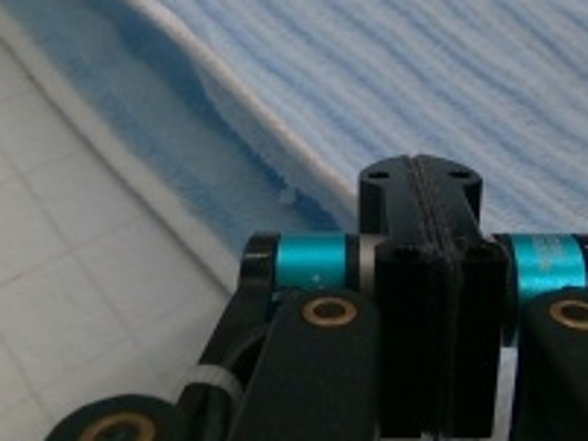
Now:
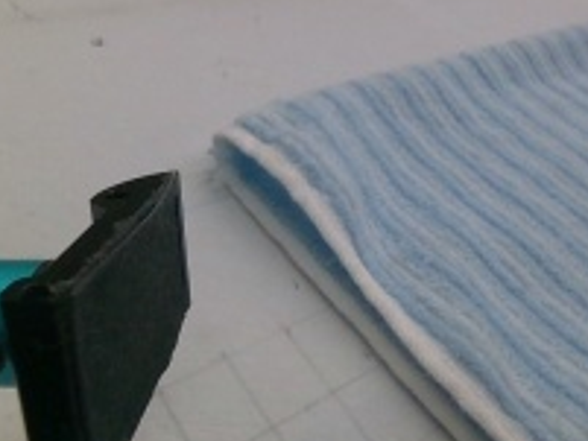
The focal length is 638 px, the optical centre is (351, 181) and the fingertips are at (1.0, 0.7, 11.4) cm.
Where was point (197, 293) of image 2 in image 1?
out of view
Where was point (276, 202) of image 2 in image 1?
out of view
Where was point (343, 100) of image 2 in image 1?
out of view
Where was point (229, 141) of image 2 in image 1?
out of view
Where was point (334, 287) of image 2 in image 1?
[0, 11]
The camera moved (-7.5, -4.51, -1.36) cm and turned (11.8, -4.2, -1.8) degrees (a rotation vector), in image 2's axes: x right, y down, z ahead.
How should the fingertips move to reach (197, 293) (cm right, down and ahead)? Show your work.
In image 1: out of view, so can't triangulate
Estimated depth ≈ 18.9 cm
Right of the camera = (x − centre x) × depth / focal length = (197 − 351) × 18.9 / 638 = -4.6 cm
Down from the camera = (y − centre y) × depth / focal length = (293 − 181) × 18.9 / 638 = 3.3 cm
Offset = (right, down, depth) − fingertips = (-4.6, 3.3, 18.9) − (1.0, 0.7, 11.4) = (-5.6, 2.6, 7.5) cm
Between the fingers? no
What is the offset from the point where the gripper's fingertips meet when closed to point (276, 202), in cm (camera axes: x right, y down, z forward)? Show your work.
In image 1: out of view, so can't triangulate
Estimated depth ≈ 22.0 cm
Right of the camera = (x − centre x) × depth / focal length = (276 − 351) × 22.0 / 638 = -2.6 cm
Down from the camera = (y − centre y) × depth / focal length = (202 − 181) × 22.0 / 638 = 0.7 cm
Offset = (right, down, depth) − fingertips = (-2.6, 0.7, 22.0) − (1.0, 0.7, 11.4) = (-3.6, 0.0, 10.6) cm
Between the fingers? no
